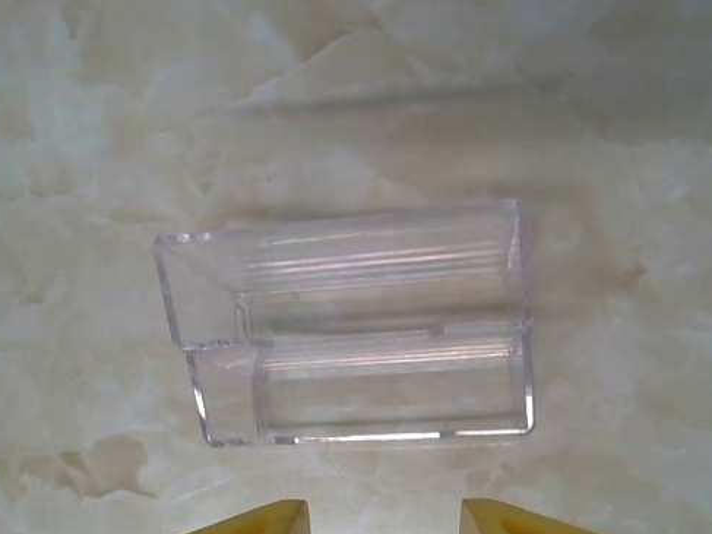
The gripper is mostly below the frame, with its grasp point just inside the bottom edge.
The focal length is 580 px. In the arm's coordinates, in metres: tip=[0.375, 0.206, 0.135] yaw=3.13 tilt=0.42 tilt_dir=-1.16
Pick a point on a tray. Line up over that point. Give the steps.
Tray: at (353, 324)
Going straight down, the gripper lands at: (441, 380)
Offset right in the image ≈ -0.033 m
Offset up in the image ≈ 0.022 m
Image right, in the arm's axes = (cos(yaw), sin(yaw)) = (cos(3.13), sin(3.13)) = (-1.000, 0.012)
Image up, in the arm's axes = (-sin(yaw), cos(yaw)) = (-0.012, -1.000)
Move = offset right × image right + offset up × image up = -0.033 × (-1.000, 0.012) + 0.022 × (-0.012, -1.000) = (0.033, -0.022) m
Goal = tip + move = (0.375, 0.206) + (0.033, -0.022) = (0.408, 0.184) m
Distance to move = √(0.033² + (-0.022)²) = 0.040 m
Lined up before the move (within 0.02 m)? 0.040 ≥ 0.02, so no
